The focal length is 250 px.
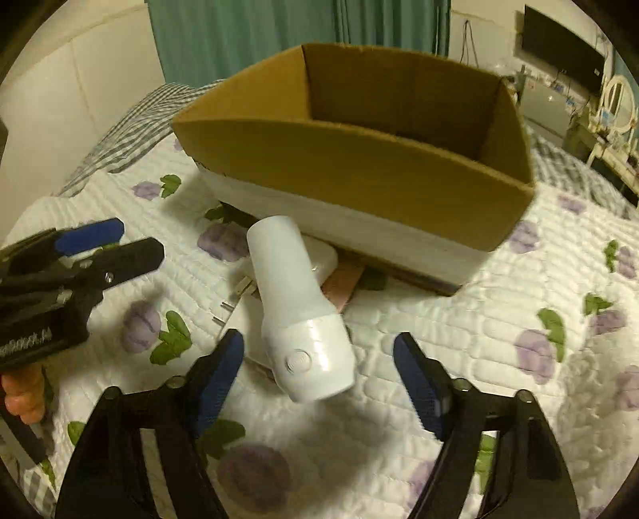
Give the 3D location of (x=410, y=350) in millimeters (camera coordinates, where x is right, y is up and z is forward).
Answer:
(38, -34, 94)

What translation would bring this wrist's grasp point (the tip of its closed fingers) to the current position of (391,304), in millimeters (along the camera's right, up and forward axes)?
(48, 12, 32)

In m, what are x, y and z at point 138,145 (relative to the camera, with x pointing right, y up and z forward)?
(-0.271, 0.185, 0.260)

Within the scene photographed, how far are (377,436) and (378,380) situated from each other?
1.41 inches

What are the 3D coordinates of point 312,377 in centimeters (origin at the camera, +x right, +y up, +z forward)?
(-0.3, -4.8, 10.2)

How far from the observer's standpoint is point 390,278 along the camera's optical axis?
173mm

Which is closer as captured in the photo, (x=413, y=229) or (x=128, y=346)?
(x=413, y=229)

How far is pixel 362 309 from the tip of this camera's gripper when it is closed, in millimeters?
47

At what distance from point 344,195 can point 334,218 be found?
22mm

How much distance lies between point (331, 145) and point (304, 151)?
0.050 feet

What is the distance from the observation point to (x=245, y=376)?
14.5cm

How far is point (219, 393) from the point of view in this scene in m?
0.079

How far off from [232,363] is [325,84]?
11.48 inches

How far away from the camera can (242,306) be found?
0.161 metres

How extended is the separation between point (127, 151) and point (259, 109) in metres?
0.243

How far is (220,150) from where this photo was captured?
0.432 feet

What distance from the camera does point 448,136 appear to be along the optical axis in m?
0.216

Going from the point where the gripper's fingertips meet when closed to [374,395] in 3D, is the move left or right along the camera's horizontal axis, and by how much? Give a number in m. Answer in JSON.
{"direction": "right", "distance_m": 0.032}

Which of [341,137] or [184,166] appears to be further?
[184,166]

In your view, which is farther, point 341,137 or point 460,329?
point 460,329

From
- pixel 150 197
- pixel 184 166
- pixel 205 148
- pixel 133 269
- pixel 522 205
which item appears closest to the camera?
pixel 522 205

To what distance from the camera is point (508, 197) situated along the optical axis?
0.071 meters

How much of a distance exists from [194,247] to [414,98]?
265 mm

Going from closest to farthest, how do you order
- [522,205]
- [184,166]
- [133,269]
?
[522,205] → [133,269] → [184,166]

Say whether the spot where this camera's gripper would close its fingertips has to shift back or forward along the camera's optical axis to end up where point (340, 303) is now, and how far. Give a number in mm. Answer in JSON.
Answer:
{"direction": "forward", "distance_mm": 41}

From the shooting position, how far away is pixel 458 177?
0.078m

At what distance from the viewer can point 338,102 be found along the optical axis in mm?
245
